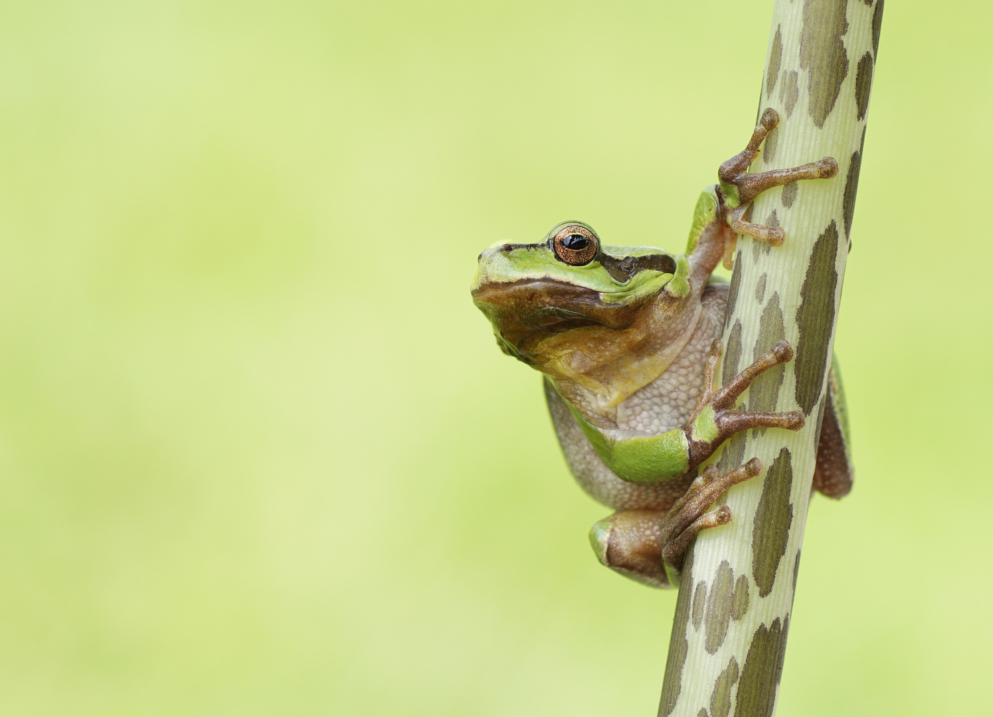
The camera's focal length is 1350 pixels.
1. distance from camera to the frog at <649, 366>, in centimeters?
11.4 cm
